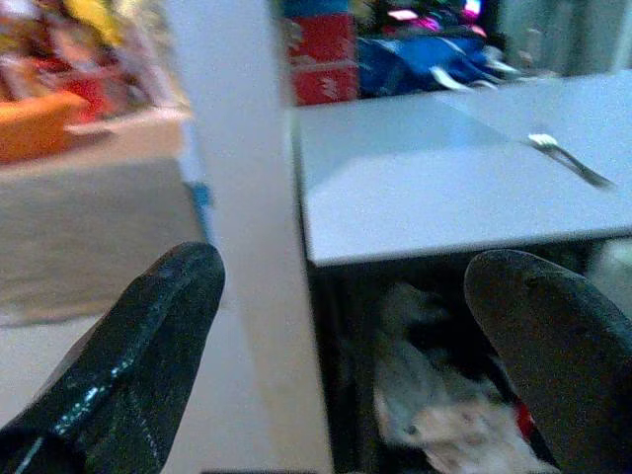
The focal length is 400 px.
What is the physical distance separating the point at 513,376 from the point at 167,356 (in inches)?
2.89

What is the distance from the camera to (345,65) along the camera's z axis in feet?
3.263

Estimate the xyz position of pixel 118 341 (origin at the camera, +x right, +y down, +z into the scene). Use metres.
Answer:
(-0.030, 0.017, 0.061)

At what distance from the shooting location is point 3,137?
45.8cm

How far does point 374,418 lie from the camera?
1.908ft

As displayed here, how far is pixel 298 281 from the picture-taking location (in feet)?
1.725

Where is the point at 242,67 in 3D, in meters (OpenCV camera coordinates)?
(-0.071, -0.161, 0.386)

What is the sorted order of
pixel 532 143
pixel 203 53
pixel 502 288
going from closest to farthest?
pixel 502 288
pixel 203 53
pixel 532 143

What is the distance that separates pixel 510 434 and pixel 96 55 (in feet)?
3.446

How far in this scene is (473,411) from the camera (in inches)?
29.08

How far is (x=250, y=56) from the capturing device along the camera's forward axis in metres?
0.380

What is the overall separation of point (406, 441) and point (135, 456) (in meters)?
0.770

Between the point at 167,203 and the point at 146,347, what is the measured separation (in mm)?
421

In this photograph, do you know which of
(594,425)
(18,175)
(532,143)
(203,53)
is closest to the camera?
(594,425)

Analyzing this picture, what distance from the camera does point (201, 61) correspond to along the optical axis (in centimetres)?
38.1

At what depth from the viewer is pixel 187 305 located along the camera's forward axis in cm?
7.7

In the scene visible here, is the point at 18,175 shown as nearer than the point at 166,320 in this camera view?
No

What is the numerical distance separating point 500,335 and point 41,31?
0.956 metres

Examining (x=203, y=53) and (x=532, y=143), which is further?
(x=532, y=143)

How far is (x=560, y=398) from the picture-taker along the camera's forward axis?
74 mm

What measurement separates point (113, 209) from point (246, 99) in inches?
7.98

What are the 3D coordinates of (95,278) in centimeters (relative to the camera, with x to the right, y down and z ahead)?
(-28.3, 5.9, 50.7)
